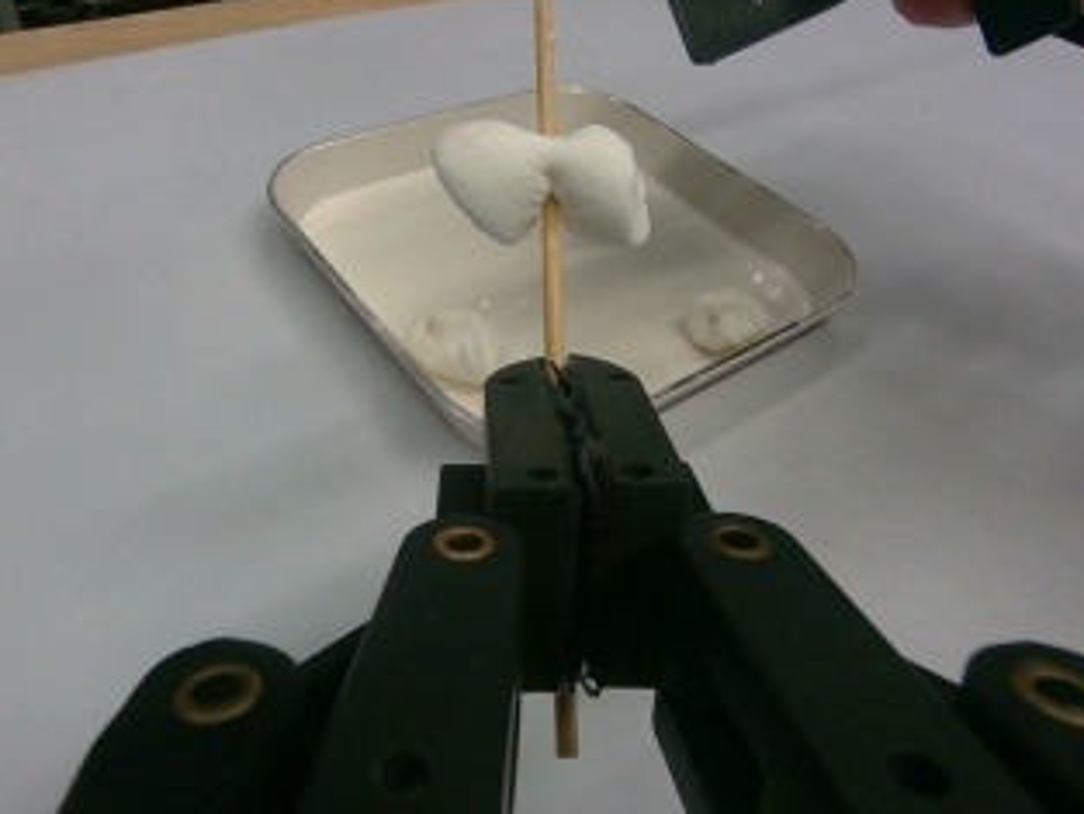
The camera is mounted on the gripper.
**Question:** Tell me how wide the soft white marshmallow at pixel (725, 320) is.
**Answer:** About 2.2 cm

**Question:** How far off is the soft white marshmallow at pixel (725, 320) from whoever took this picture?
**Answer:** About 21.4 cm

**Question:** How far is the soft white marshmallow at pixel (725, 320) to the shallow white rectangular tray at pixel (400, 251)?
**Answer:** About 10.6 cm

